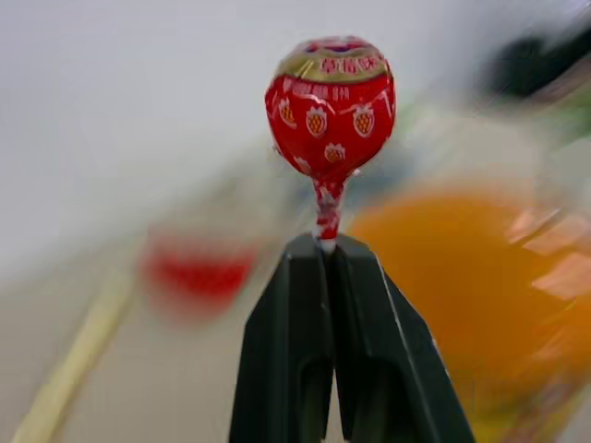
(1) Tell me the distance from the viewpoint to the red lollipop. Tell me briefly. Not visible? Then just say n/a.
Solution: The camera is 7.5cm from the red lollipop.
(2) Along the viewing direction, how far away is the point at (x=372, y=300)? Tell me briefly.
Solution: 6.5cm, roughly.
